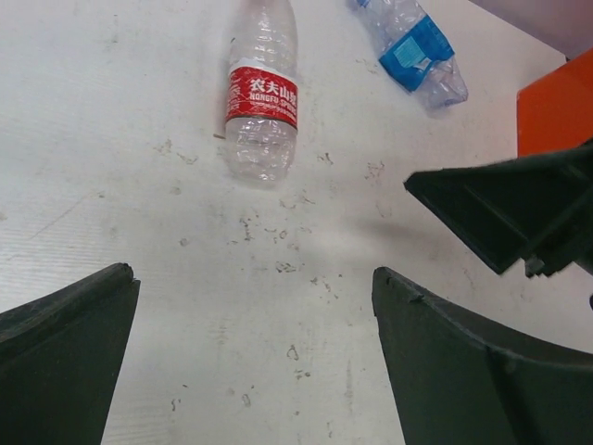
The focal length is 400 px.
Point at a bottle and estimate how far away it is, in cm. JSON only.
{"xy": [263, 51], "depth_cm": 37.2}
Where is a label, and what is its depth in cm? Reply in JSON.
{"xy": [263, 93], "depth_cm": 35.5}
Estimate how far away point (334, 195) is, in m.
0.43
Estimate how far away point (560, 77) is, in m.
0.60
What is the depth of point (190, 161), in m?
0.36
